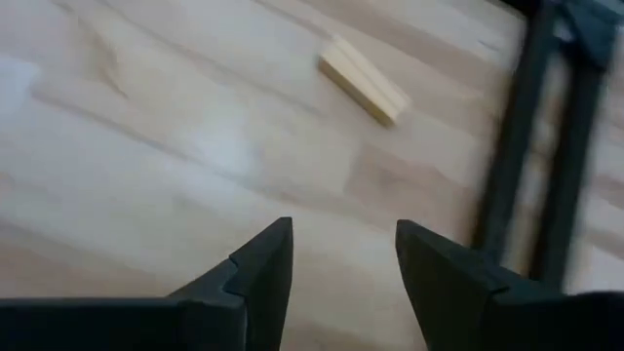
Question: For a two-finger grasp, how wide is the seemingly tan block?
Answer: 3 centimeters

Question: Measure the seemingly tan block for me, longest side.
Answer: 7 centimeters

